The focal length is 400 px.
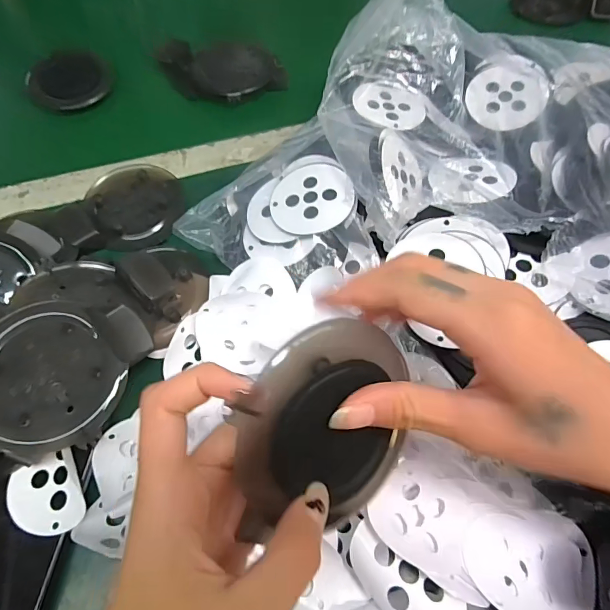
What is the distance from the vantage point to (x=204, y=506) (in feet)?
0.484

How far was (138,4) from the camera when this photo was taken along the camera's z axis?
0.599m

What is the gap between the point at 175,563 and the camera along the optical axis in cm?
13.0

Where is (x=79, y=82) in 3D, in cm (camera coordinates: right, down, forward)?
(-24.4, -24.2, 41.5)

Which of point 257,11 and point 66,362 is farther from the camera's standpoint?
point 257,11

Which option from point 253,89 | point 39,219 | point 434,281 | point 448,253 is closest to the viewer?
point 434,281

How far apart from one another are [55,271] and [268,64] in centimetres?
31.5

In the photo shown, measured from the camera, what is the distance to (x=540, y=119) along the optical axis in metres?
0.306

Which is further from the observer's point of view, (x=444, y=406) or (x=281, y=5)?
(x=281, y=5)

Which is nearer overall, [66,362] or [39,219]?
[66,362]

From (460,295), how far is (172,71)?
42.1 cm

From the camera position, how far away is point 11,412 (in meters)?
0.223

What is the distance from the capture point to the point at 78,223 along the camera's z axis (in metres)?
0.318

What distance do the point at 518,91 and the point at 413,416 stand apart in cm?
31.8

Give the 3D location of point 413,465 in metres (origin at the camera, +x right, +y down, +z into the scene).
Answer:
(0.061, 0.091, 0.231)

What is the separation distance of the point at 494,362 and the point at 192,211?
0.863ft

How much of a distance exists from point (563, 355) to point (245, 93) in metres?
0.388

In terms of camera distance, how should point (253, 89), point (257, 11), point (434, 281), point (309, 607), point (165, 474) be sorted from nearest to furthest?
point (165, 474)
point (434, 281)
point (309, 607)
point (253, 89)
point (257, 11)

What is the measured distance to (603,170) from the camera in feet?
0.894

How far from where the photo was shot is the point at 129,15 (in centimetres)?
60.4

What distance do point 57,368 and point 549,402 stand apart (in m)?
0.251

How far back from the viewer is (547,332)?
5.67 inches

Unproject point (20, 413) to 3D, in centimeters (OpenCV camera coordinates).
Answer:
(-16.4, 6.2, 22.4)
